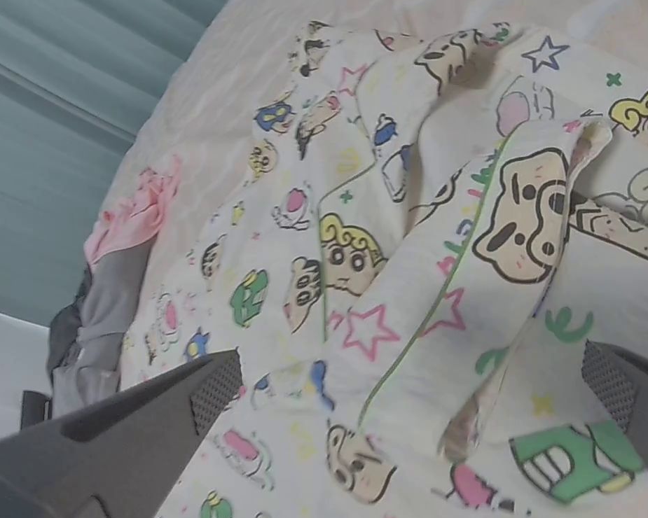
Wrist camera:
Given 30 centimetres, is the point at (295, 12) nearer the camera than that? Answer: no
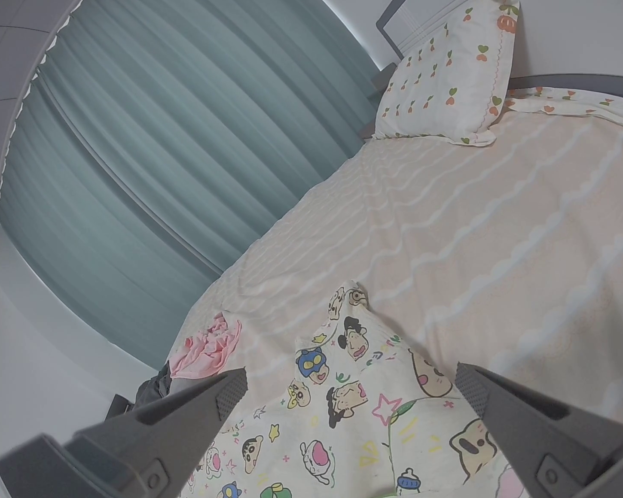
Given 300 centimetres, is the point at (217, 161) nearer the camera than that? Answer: yes
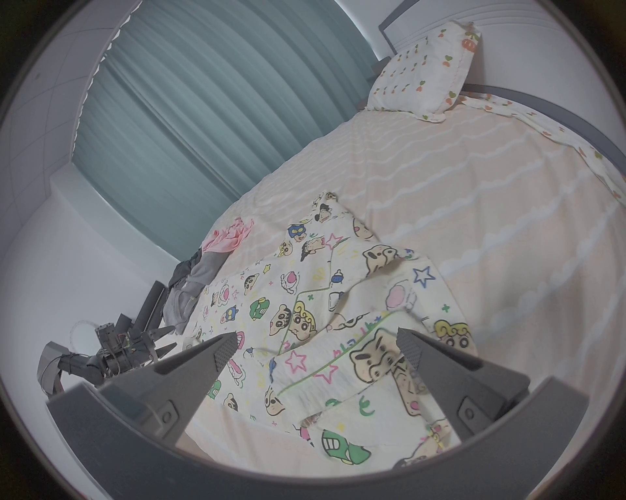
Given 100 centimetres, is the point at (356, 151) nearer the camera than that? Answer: yes
